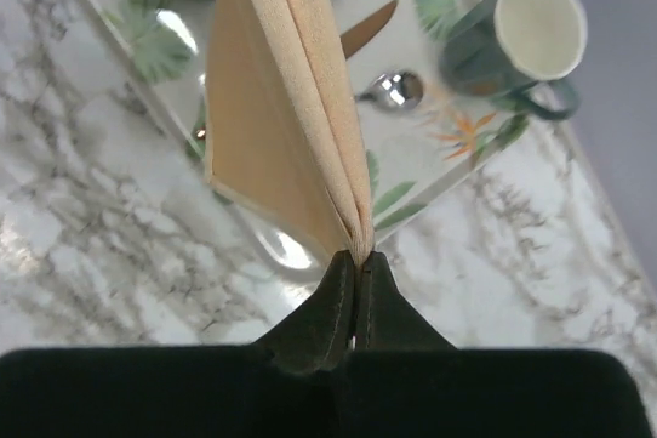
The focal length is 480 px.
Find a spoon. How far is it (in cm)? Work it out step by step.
Location: (394, 91)
Endpoints: (364, 91), (423, 91)
Size in the image = 423 - 364 = 59 px
Physical size ≈ 5.3 cm
Distance = focal length * physical size / size in the image = 480 * 5.3 / 59 = 43.1 cm
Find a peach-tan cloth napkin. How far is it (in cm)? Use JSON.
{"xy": [319, 198], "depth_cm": 14.0}
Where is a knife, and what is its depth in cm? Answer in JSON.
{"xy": [367, 28], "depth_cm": 42.6}
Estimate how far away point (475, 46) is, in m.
0.379
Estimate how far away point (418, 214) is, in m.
0.442
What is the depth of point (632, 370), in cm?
51.8
